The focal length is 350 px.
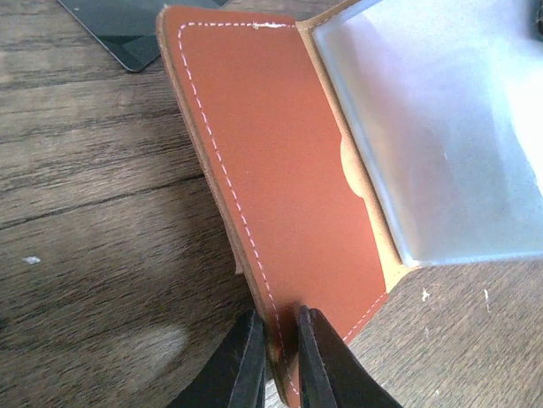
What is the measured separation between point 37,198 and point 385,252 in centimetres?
10.9

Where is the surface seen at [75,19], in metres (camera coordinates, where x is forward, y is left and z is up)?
(0.091, 0.051, 0.048)

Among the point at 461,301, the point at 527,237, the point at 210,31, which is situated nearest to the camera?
the point at 210,31

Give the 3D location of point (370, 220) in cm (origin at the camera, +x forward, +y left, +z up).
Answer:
(12.2, -3.5, -0.6)

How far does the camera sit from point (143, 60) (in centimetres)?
9.8

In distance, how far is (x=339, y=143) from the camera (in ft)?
0.37

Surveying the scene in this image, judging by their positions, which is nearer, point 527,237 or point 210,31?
point 210,31

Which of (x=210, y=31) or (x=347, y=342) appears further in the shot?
(x=347, y=342)

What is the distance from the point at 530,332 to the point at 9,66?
0.829ft

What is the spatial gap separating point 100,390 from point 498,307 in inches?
7.16

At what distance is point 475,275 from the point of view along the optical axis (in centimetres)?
16.7

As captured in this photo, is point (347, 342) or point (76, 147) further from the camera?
point (347, 342)

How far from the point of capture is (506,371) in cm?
17.0

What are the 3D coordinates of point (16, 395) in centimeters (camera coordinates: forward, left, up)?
(7.6, 5.5, -4.1)

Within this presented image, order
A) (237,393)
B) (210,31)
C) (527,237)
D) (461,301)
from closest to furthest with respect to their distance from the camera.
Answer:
(237,393), (210,31), (527,237), (461,301)

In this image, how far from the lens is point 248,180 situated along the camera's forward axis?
0.279ft

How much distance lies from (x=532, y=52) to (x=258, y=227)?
3.13 inches

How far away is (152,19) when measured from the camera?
3.99 inches

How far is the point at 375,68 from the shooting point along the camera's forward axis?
0.344ft

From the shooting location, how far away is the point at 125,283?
8.9cm

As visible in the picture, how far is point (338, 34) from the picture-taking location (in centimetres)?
10.7

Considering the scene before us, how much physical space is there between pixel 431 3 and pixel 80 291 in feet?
0.37

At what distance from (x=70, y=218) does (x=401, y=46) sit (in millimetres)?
100
